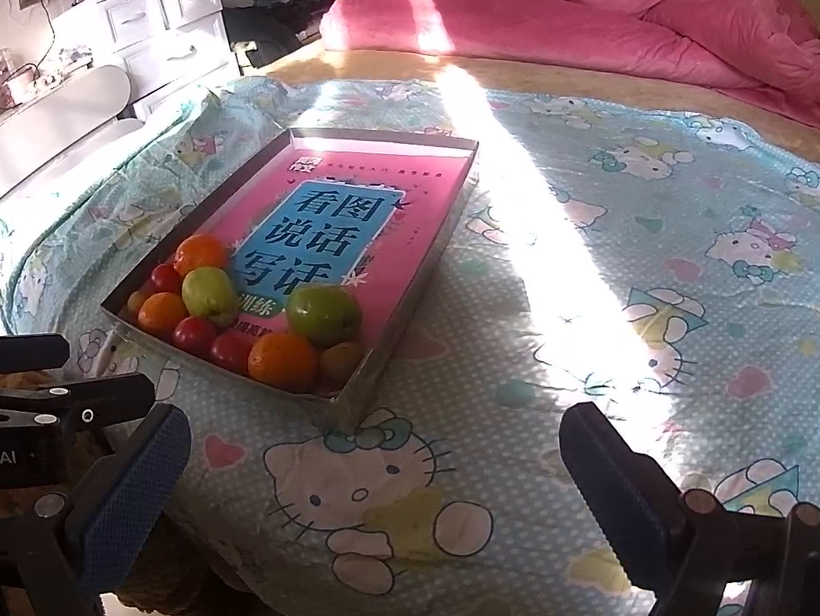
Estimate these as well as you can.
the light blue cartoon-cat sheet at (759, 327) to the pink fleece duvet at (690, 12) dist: 0.706m
